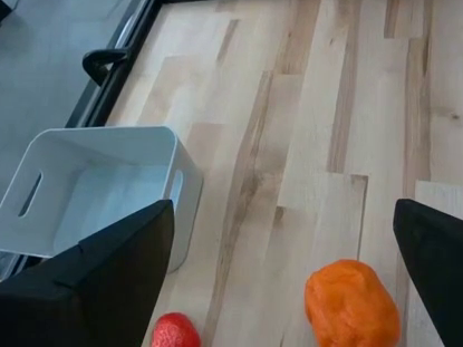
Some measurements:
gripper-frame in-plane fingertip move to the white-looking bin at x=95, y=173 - left: 215 millimeters / down: 132 millimeters
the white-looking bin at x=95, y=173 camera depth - 464 millimeters
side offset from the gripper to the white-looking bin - left: 215 millimeters
